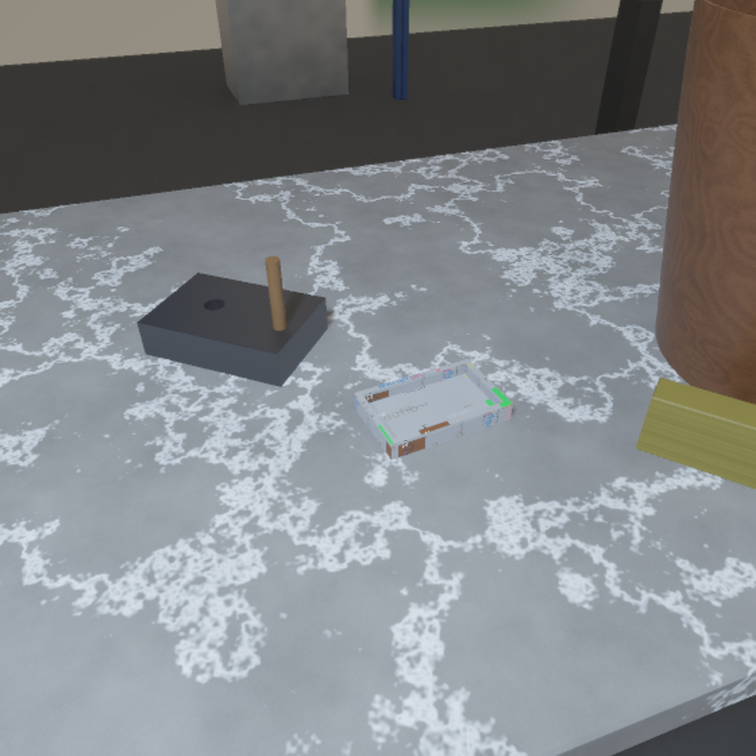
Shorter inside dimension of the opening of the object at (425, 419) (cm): 4.5
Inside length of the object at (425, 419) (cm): 7.6
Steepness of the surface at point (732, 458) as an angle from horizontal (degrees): 90
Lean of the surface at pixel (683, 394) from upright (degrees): 90
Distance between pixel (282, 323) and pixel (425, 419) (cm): 11.8
